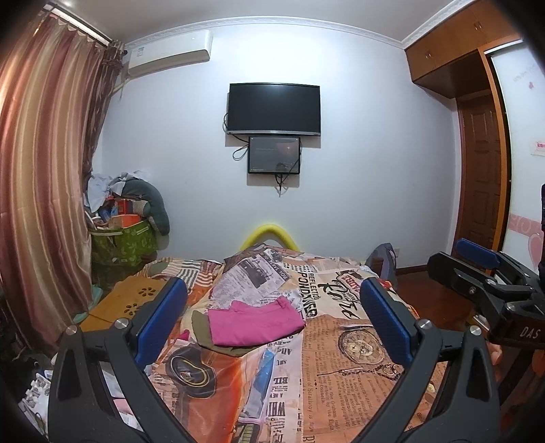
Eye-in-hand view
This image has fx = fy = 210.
nearest to cam (point (x=253, y=144)|point (x=323, y=263)): Point (x=323, y=263).
distance from camera to point (x=270, y=73): 1482 mm.
less depth (point (x=297, y=275) vs point (x=308, y=333)): Point (x=308, y=333).
point (x=197, y=178)–point (x=253, y=144) distance: 550 mm.
point (x=381, y=301) observed depth: 102 mm.
Euclidean distance point (x=270, y=73) to point (x=297, y=275): 1622 mm.
point (x=197, y=178) depth value: 1648 mm.
point (x=308, y=333) distance from point (x=323, y=263): 499 mm.
